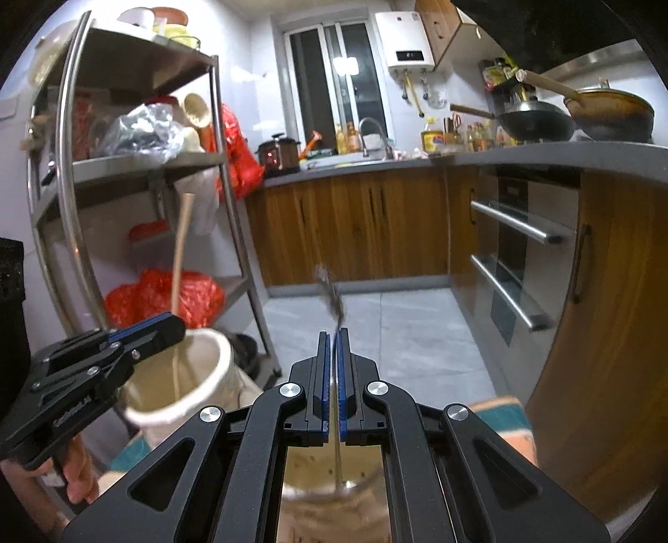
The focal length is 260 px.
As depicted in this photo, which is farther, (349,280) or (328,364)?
(349,280)

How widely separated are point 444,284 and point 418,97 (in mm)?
1385

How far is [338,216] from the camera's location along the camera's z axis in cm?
145.2

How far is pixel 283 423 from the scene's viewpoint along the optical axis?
0.069m

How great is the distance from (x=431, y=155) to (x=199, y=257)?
4.221ft

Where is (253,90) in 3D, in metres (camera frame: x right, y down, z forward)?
(-0.629, -1.440, 1.547)

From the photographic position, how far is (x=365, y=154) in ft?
5.306

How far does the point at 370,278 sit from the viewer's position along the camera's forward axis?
1.576m

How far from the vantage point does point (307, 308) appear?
156.5cm

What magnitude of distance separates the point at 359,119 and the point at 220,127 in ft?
4.824

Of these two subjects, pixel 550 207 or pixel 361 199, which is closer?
pixel 550 207

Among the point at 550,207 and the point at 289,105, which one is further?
the point at 289,105

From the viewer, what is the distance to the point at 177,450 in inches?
1.97

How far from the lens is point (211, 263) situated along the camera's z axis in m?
1.172

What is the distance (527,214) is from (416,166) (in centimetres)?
87.1

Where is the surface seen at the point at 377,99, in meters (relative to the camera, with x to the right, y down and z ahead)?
(0.341, -1.419, 1.697)

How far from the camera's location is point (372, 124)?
1.754m
